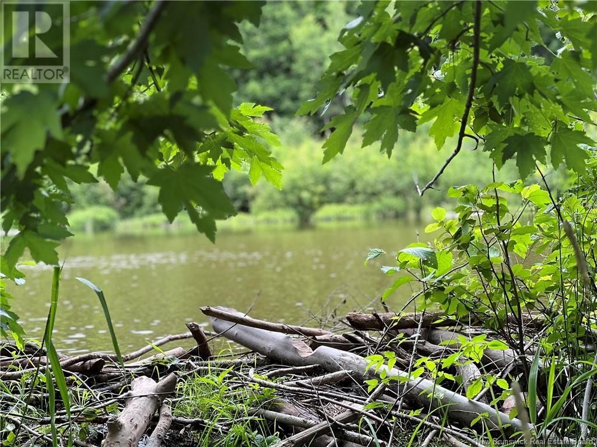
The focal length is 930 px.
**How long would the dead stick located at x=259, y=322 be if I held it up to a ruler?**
End to end, the dead stick located at x=259, y=322 spans about 0.66 m.

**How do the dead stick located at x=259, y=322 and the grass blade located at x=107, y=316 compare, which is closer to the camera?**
Of the dead stick located at x=259, y=322 and the grass blade located at x=107, y=316, the shallower in depth is the grass blade.

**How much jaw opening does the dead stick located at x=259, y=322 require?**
The true width of the dead stick located at x=259, y=322 is 0.04 m.

